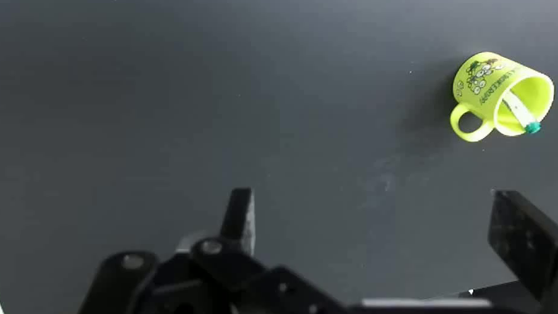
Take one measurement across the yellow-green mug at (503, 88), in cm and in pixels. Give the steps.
Physical span ≈ 10.3 cm
Opposite edges: (485, 136), (514, 61)
Span in the image = √((514 − 485)² + (136 − 61)²) = 80 px
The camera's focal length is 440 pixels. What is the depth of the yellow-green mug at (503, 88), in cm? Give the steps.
Distance from the camera = focal length × physical span / span in the image = 440 × 10.3 / 80 = 56.6 cm
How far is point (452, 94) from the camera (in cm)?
65.0
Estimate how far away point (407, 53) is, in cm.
59.4
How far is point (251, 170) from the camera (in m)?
0.616
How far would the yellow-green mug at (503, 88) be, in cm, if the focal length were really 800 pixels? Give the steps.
Distance from the camera = focal length × physical span / span in the image = 800 × 10.3 / 80 = 103.0 cm
